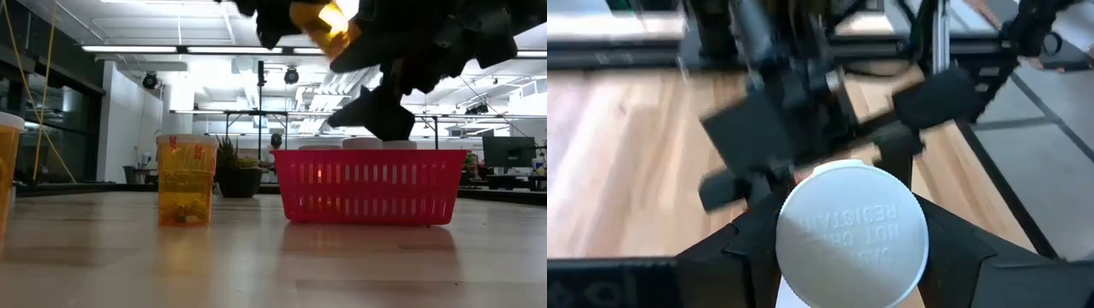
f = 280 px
Q: Give me the range from the camera to the amber pill bottle at [852, 232]. Roughly is fine.
A: roughly 8cm
Q: For this image, determine the depth of the surface at [759, 90]. Roughly is fine.
A: roughly 11cm
Q: The amber pill bottle at [852, 232] from the surface at [1051, 198], distance? Roughly is fine.
A: roughly 179cm
Q: Which is at less depth: the surface at [923, 117] or the surface at [1014, 87]?
A: the surface at [923, 117]
Q: Give the range difference of the surface at [1051, 198] relative to the surface at [837, 285]. Roughly is fine.
A: roughly 134cm
Q: Between the surface at [1036, 137] and the surface at [1054, 77], which is at greater depth?
A: the surface at [1054, 77]
